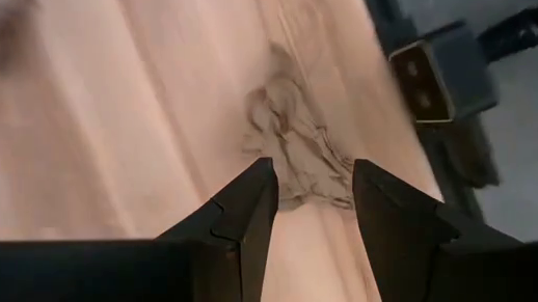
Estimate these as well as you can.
Question: Would moving the gripper 2 inches in its pointing direction leave it still before the crumpled brown scrap @ [299, 144]?
Answer: Yep

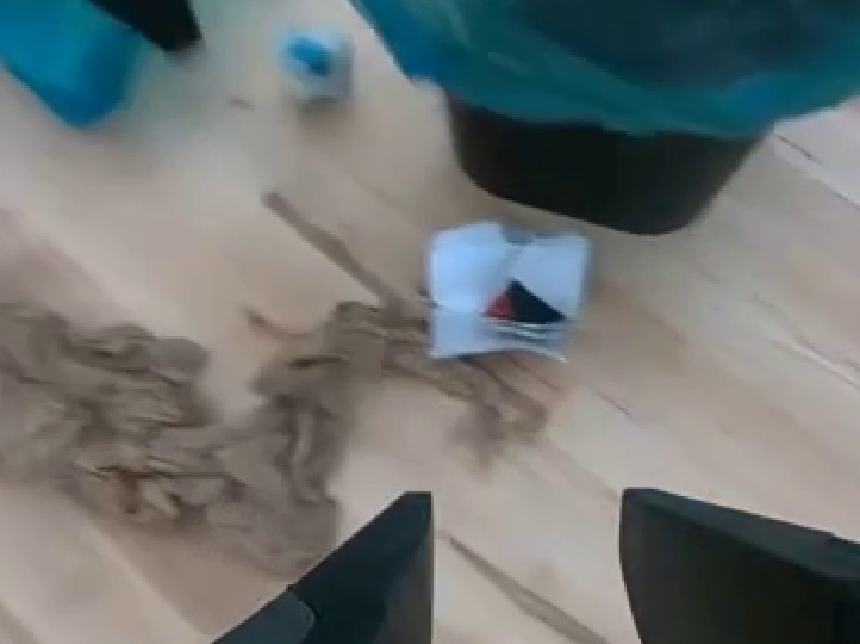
Question: Would moving the gripper 5 inches in its pointing direction leave it still before the wrapper @ [503, 289]?
Answer: Yep

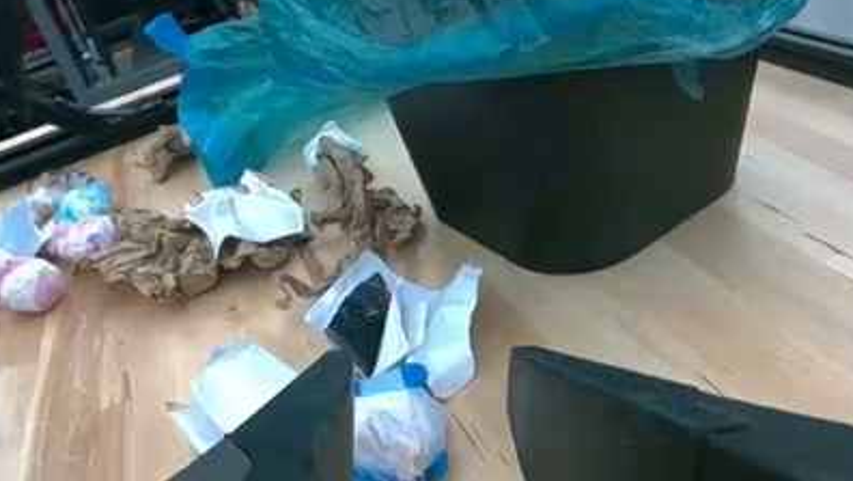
Question: Would moving the gripper 10 inches in its pointing direction leave it still before the bin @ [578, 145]?
Answer: Nope

